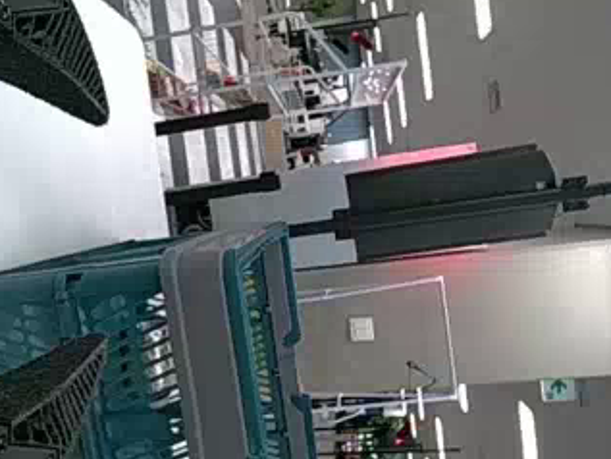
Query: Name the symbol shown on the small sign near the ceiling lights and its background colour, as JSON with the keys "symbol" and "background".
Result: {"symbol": "arrow", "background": "green"}
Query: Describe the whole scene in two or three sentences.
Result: The view is turned on its side and shows an indoor space with a white surface and a teal and grey plastic crate close to the camera, with dark textured gripper fingers at the left edge. Behind them are a tall dark panel on a pole with a reddish glow along its edges, a pale wall and some cluttered equipment. Strip lights run along a grey ceiling.
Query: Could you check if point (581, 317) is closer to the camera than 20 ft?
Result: Yes.
